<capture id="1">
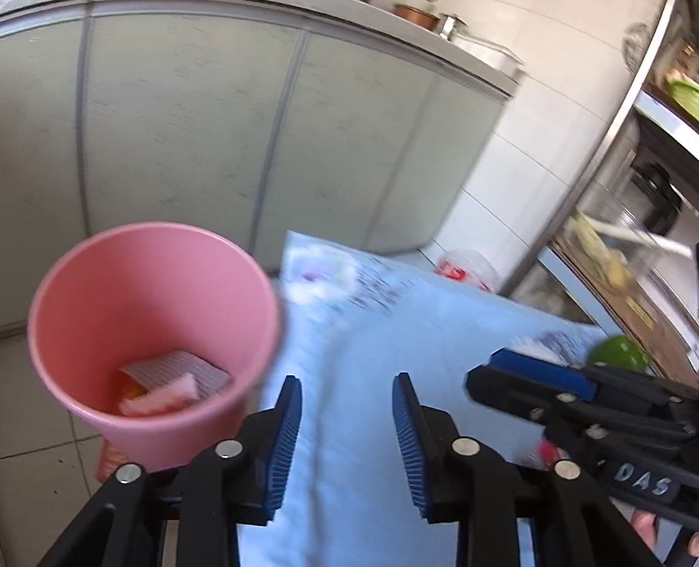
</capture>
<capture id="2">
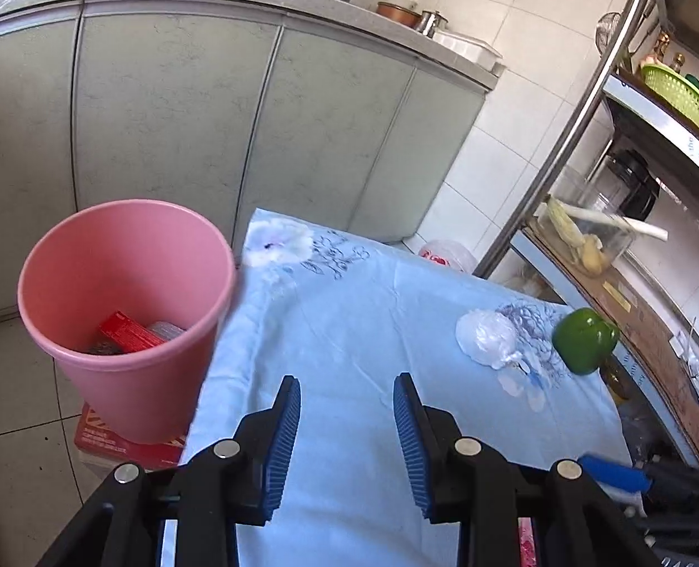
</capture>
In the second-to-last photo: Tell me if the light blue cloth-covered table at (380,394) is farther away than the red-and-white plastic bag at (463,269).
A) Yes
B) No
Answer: B
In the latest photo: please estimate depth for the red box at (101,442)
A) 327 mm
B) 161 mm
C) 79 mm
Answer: A
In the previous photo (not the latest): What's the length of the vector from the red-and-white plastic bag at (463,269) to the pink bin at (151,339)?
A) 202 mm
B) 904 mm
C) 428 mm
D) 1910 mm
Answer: B
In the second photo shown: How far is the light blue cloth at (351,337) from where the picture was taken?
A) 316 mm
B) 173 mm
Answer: A
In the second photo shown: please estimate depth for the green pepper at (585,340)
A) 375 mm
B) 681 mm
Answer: A
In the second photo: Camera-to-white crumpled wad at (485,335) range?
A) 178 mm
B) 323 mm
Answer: B
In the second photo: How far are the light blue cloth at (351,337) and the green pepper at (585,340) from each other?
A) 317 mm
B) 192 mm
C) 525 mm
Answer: A
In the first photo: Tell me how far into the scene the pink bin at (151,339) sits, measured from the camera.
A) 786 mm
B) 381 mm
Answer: B
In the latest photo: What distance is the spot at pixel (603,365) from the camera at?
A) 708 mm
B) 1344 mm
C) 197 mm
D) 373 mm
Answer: A
